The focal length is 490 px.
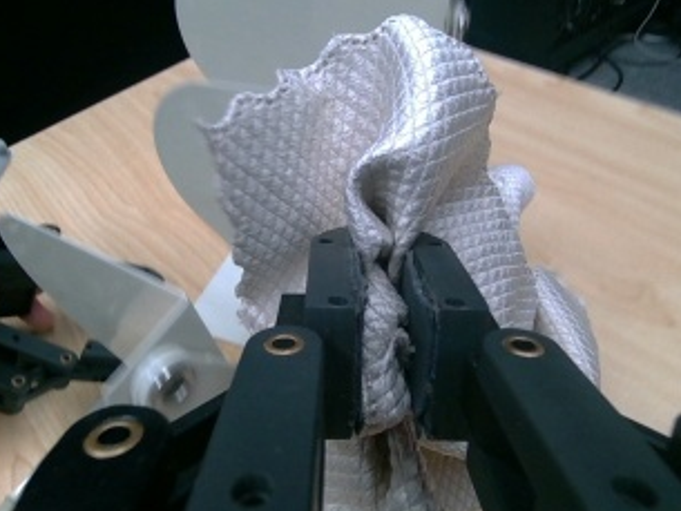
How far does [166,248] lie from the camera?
33.0 cm

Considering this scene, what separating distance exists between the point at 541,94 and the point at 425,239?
13.54 inches

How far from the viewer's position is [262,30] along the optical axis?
0.22m

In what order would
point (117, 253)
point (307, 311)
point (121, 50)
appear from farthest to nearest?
point (121, 50)
point (117, 253)
point (307, 311)

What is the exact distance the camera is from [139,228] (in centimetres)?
34.7

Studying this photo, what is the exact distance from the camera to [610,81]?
1.48 m

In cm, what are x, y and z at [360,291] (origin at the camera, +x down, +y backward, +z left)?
(0.6, -8.6, -0.4)

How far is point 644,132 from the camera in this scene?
342 mm

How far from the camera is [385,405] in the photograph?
85 millimetres

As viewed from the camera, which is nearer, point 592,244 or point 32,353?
point 32,353

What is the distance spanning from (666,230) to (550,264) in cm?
7.3

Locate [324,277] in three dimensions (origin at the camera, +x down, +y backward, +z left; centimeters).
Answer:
(0.4, -8.7, 0.3)

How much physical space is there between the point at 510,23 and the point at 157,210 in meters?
1.34

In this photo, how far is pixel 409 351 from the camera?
0.291 feet

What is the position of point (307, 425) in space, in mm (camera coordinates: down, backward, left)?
(20, -57, 4)

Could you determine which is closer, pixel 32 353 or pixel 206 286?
pixel 32 353

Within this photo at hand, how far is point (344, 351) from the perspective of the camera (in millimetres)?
78

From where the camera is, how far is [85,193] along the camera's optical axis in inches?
15.20

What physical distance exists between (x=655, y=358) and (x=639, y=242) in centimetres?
7.7

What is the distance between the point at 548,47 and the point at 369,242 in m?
1.55

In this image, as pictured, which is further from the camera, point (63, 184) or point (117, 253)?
point (63, 184)

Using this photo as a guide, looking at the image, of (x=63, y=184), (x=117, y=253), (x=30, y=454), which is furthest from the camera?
(x=63, y=184)

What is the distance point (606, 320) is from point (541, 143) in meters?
0.15
